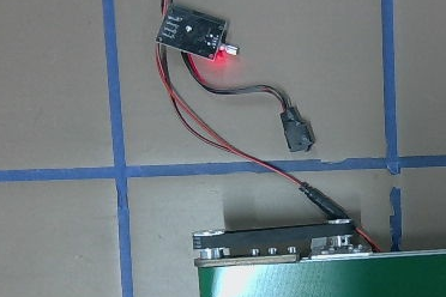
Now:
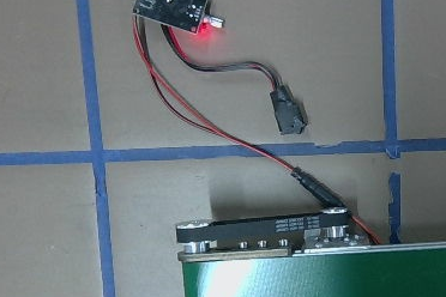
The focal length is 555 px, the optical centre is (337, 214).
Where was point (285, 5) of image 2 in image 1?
[295, 34]
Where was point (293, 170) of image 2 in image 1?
[301, 185]
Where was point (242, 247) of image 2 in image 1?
[254, 253]
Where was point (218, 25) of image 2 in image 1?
[233, 53]
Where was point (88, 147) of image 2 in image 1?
[111, 164]
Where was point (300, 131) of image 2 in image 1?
[307, 148]
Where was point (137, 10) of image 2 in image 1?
[160, 38]
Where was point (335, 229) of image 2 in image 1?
[339, 238]
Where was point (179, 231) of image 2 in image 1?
[195, 239]
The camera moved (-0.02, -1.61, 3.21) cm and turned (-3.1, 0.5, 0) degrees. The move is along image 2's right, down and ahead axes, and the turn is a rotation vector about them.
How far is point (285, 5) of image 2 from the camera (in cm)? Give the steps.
Same point in image 1: (295, 34)
Lens distortion: small
Corrected for the turn = (295, 34) rotated by (3.1, -0.5, 0) degrees = (289, 0)
Shift in y = 0 - 5 = -5 px, too small to triangulate
Estimated depth: about 43.9 cm
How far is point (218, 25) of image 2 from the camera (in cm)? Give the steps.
Same point in image 1: (233, 53)
Lens distortion: small
Corrected for the turn = (233, 53) rotated by (3.1, -0.5, 0) degrees = (226, 20)
Shift in x = 226 - 218 = 8 px, too small to triangulate
Estimated depth: about 43.4 cm
